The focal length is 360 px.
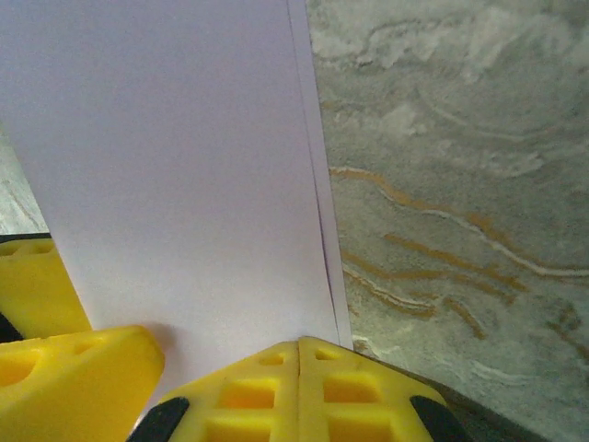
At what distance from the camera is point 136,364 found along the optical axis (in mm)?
88

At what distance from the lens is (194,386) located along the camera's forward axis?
2.68 inches

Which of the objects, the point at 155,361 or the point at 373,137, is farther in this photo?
the point at 155,361

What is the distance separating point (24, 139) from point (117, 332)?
0.053 meters

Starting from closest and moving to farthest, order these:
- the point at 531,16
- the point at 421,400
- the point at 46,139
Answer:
the point at 531,16
the point at 421,400
the point at 46,139

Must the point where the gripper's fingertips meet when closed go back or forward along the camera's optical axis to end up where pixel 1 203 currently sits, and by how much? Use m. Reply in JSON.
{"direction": "forward", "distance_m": 0.252}

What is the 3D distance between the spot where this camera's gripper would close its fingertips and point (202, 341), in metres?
0.028

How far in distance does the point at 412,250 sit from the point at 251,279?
40mm

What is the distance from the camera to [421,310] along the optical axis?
0.066 meters

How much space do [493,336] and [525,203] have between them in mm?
23

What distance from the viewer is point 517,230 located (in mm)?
50

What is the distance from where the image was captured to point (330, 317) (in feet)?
0.269

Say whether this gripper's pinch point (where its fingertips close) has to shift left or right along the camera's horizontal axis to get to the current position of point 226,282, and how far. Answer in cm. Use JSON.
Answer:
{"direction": "left", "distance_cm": 1.8}

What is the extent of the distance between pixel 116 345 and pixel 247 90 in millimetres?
65

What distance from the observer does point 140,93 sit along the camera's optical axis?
0.257 feet

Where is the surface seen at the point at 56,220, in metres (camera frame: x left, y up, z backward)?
(0.065, 0.000, -0.097)

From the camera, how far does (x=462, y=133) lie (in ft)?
0.166

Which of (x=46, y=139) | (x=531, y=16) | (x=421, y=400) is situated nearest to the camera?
(x=531, y=16)

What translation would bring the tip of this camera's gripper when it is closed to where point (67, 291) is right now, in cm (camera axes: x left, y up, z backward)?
(8.1, 1.1, -3.1)

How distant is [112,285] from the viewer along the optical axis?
0.334 feet

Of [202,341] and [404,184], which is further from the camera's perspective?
[202,341]

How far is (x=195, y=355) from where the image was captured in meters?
0.103

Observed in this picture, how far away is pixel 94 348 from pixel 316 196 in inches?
2.43

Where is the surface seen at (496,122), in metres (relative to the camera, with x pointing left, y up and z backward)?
(-0.027, 0.013, -0.047)

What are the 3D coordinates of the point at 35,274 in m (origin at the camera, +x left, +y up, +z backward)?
(0.090, -0.018, -0.123)

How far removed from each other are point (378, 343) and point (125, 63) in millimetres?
81
